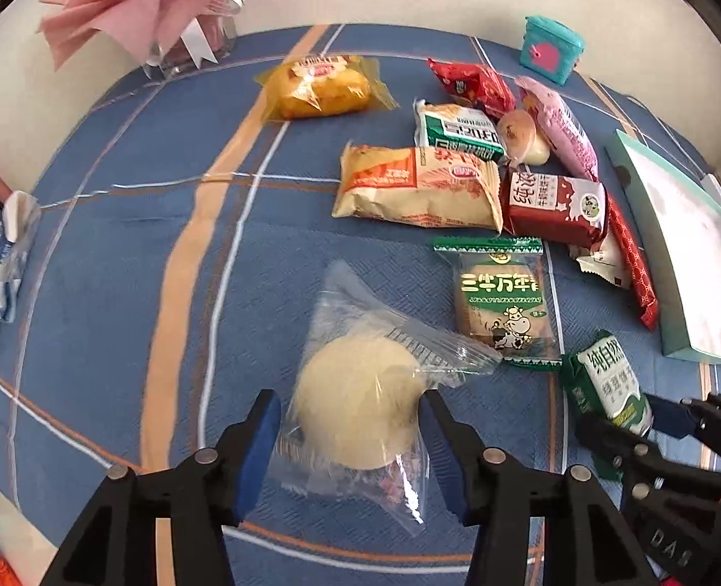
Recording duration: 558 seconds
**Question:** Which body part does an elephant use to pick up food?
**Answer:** An elephant picks up food with its trunk.

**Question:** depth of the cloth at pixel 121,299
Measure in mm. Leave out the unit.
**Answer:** 164

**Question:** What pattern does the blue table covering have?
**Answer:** Crossing stripes in orange, brown and white

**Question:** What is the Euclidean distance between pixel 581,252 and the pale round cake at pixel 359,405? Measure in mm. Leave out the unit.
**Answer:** 165

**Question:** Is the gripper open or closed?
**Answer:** Open, around a wrapped item

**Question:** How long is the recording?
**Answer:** 558 seconds

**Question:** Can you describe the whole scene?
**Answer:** A black gripper reaches over a table covered in blue striped fabric, with its fingers on either side of a pale round item in a clear bag. Several packaged snacks in cream, red, green and yellow wrappers lie beyond it and to the right. A small teal container stands near the far edge of the table.

